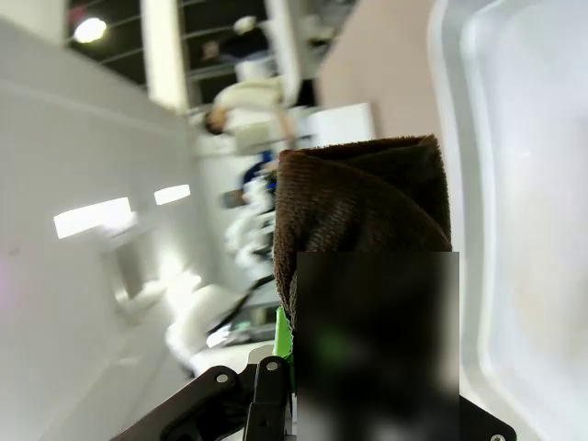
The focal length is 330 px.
So how far away from us is the surface at column 299, row 332 in this picture?
Options: 0.3 feet | 0.1 feet | 0.2 feet
0.3 feet

Estimate how far from the lens the cloth at pixel column 367, row 210 is.
Options: 0.6 feet | 0.4 feet | 0.9 feet | 1.4 feet
0.4 feet

Is the surface at column 64, row 107 in front of the surface at column 138, row 228, as seen from the camera?
Options: No | Yes
Yes

What depth does the camera see the surface at column 131, row 166 at?
Options: 44.3 feet | 10.6 feet | 27.5 feet | 17.1 feet
10.6 feet

Estimate, in the real 3D scene, the distance from the surface at column 503, row 379 to the surface at column 299, row 332.
Options: 0.5 feet | 0.1 feet | 0.9 feet | 0.2 feet
0.9 feet

